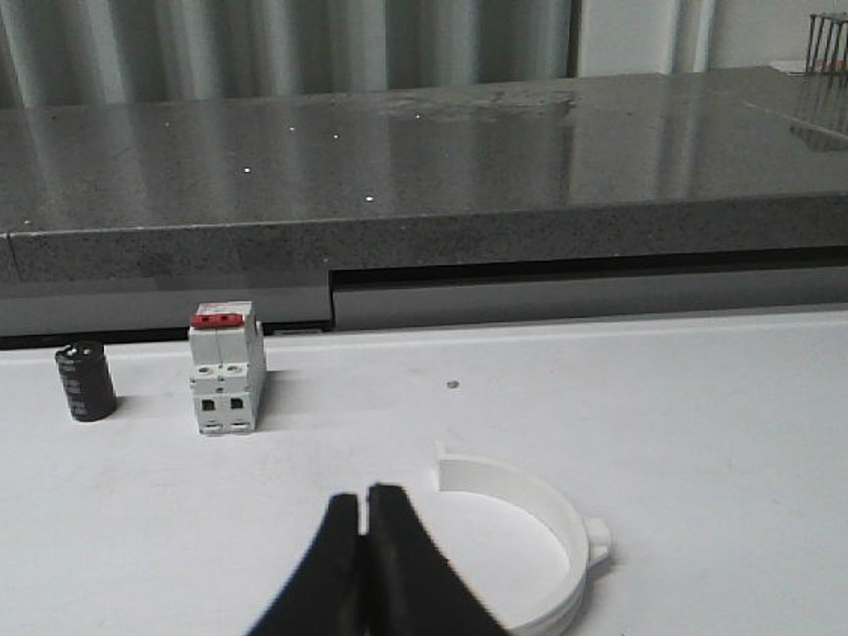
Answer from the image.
Report the depth value at the small black cylinder. No need to be exact.

48 cm

What is the longest dimension of the small black cylinder? No need to be exact.

5 cm

